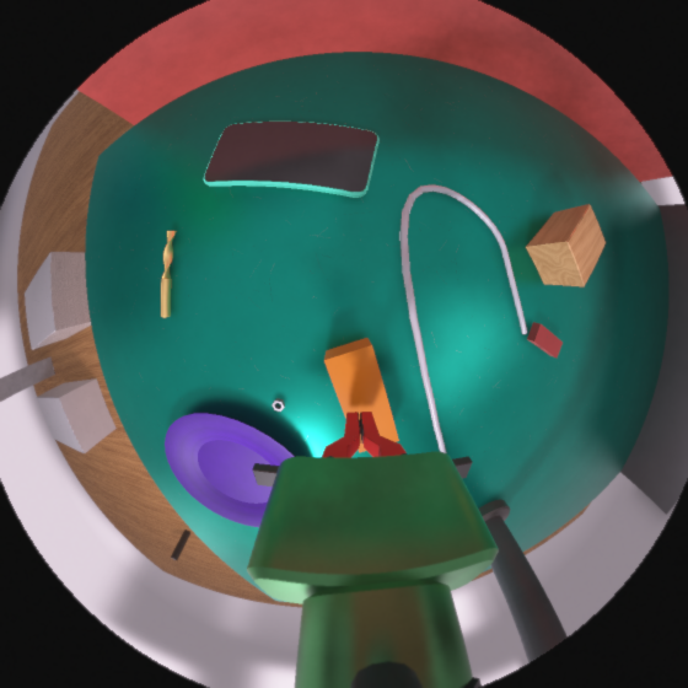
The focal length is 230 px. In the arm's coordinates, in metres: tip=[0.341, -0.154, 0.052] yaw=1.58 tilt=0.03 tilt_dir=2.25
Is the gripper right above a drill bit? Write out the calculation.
Drill bit: pixel (167, 277)
Going straight down, the gripper lands at: (358, 411)
Error right in the image: about -0.170 m
Error up in the image: about 0.114 m
Image right, in the arm's axes = (cos(yaw), sin(yaw)) = (cos(1.58), sin(1.58)) = (-0.009, 1.000)
Image up, in the arm's axes = (-sin(yaw), cos(yaw)) = (-1.000, -0.009)
Move = error right * image right + error up * image up = -0.170 * (-0.009, 1.000) + 0.114 * (-1.000, -0.009) = (-0.112, -0.171) m
New position = tip + move = (0.341, -0.154) + (-0.112, -0.171) = (0.229, -0.325) m
Length of the move = sqrt((-0.112)^2 + (-0.171)^2) = 0.204 m
Lined up (within 0.02 m)? 0.204 >= 0.02, so no
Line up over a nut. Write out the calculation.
Nut: pixel (278, 408)
Going straight down, the gripper lands at: (358, 411)
Error right in the image: about -0.069 m
Error up in the image: about -0.009 m
Image right, in the arm's axes = (cos(yaw), sin(yaw)) = (cos(1.58), sin(1.58)) = (-0.009, 1.000)
Image up, in the arm's axes = (-sin(yaw), cos(yaw)) = (-1.000, -0.009)
Move = error right * image right + error up * image up = -0.069 * (-0.009, 1.000) + (-0.009) * (-1.000, -0.009) = (0.010, -0.069) m
New position = tip + move = (0.341, -0.154) + (0.010, -0.069) = (0.351, -0.223) m
Length of the move = sqrt(0.010^2 + (-0.069)^2) = 0.070 m
Lined up before moving (within 0.02 m)? 0.070 >= 0.02, so no
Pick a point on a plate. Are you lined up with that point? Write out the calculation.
Plate: pixel (222, 465)
Going straight down, the gripper lands at: (358, 411)
Error right in the image: about -0.148 m
Error up in the image: about -0.090 m
Image right, in the arm's axes = (cos(yaw), sin(yaw)) = (cos(1.58), sin(1.58)) = (-0.009, 1.000)
Image up, in the arm's axes = (-sin(yaw), cos(yaw)) = (-1.000, -0.009)
Move = error right * image right + error up * image up = -0.148 * (-0.009, 1.000) + (-0.090) * (-1.000, -0.009) = (0.091, -0.147) m
New position = tip + move = (0.341, -0.154) + (0.091, -0.147) = (0.432, -0.301) m
Length of the move = sqrt(0.091^2 + (-0.147)^2) = 0.173 m
Lined up (within 0.02 m)? 0.173 >= 0.02, so no
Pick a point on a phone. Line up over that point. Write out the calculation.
Phone: pixel (295, 157)
Going straight down, the gripper lands at: (358, 411)
Error right in the image: about -0.048 m
Error up in the image: about 0.203 m
Image right, in the arm's axes = (cos(yaw), sin(yaw)) = (cos(1.58), sin(1.58)) = (-0.009, 1.000)
Image up, in the arm's axes = (-sin(yaw), cos(yaw)) = (-1.000, -0.009)
Move = error right * image right + error up * image up = -0.048 * (-0.009, 1.000) + 0.203 * (-1.000, -0.009) = (-0.203, -0.050) m
New position = tip + move = (0.341, -0.154) + (-0.203, -0.050) = (0.138, -0.204) m
Length of the move = sqrt((-0.203)^2 + (-0.050)^2) = 0.209 m
Lined up before moving (within 0.02 m)? 0.209 >= 0.02, so no
